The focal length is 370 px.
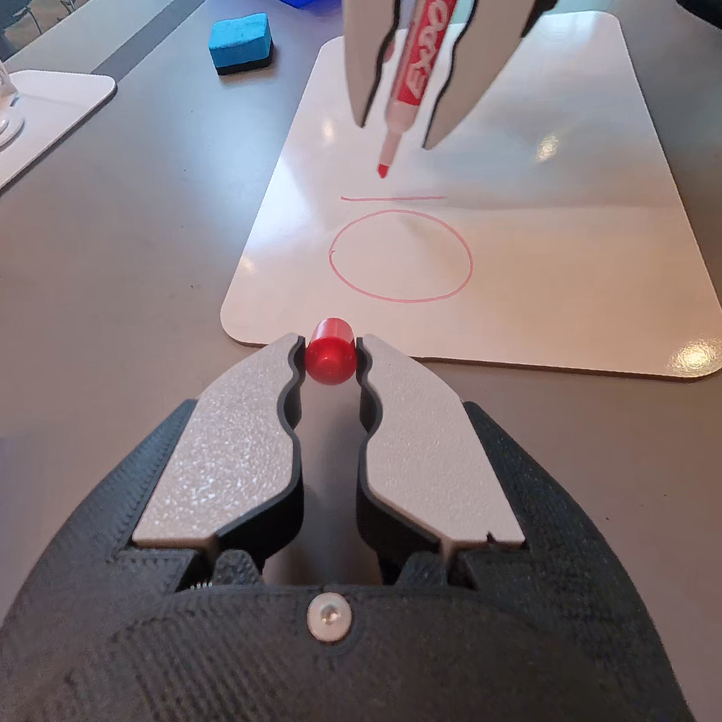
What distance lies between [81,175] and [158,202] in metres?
0.087

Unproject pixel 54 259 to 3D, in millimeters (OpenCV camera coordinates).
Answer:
(-203, -67, 227)

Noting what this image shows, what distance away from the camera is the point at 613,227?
0.664 feet

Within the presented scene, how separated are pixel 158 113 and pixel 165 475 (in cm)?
35.8

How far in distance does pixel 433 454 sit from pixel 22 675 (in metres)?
0.073

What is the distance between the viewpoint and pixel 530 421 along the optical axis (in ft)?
0.516

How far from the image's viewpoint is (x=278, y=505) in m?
0.068

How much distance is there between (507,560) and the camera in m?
0.063

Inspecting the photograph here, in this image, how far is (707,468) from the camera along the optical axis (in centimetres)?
14.5

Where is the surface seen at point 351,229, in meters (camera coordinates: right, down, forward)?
(-0.007, -0.077, 0.217)

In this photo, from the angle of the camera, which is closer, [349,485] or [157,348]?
[349,485]

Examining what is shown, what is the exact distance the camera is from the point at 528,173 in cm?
22.7

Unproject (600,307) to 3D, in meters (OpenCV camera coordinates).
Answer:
(0.108, -0.024, 0.180)

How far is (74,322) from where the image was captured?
0.658 ft

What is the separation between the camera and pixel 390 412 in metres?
0.092

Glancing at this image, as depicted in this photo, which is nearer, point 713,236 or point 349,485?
point 349,485

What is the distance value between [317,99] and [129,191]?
16.0cm

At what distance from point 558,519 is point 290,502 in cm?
4.9

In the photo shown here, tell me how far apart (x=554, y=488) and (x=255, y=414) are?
0.217ft

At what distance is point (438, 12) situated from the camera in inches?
6.27
